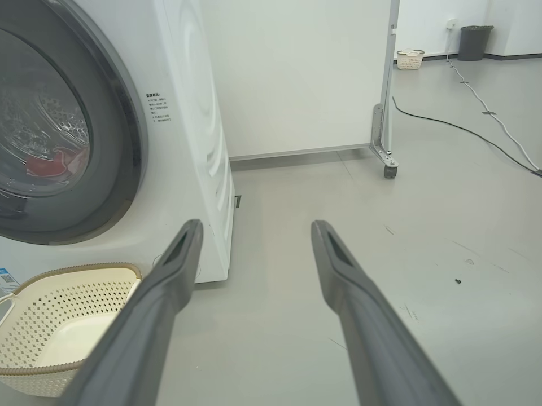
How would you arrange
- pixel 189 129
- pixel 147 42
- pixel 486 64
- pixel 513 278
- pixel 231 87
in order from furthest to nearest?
pixel 486 64 → pixel 231 87 → pixel 513 278 → pixel 189 129 → pixel 147 42

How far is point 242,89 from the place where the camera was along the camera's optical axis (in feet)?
2.924

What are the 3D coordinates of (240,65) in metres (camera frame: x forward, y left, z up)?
(0.849, 0.096, 0.422)

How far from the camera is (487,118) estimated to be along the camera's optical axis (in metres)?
1.249

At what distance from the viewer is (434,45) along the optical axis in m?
2.207

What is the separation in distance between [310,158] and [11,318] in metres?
0.966

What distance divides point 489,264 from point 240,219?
582mm

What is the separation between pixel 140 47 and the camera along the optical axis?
0.348 m

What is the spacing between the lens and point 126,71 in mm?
354

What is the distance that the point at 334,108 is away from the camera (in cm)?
94.5

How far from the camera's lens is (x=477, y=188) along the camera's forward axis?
32.83 inches

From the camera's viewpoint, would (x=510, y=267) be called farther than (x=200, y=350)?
Yes

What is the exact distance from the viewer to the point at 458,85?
5.408ft

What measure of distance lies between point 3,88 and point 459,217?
0.986m

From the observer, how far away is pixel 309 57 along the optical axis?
0.853m

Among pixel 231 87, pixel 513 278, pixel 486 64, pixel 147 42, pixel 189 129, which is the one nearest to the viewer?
pixel 147 42

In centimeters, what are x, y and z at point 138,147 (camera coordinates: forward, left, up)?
(38.6, 19.2, 8.0)

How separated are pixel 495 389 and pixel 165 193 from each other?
57.9 centimetres

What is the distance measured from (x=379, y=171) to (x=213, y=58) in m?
0.642

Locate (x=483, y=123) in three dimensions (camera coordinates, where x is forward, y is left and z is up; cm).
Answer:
(120.7, -86.6, 32.8)

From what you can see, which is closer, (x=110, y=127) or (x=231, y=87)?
(x=110, y=127)

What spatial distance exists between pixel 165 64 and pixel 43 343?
57.0 centimetres

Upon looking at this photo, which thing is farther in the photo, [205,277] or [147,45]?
[205,277]
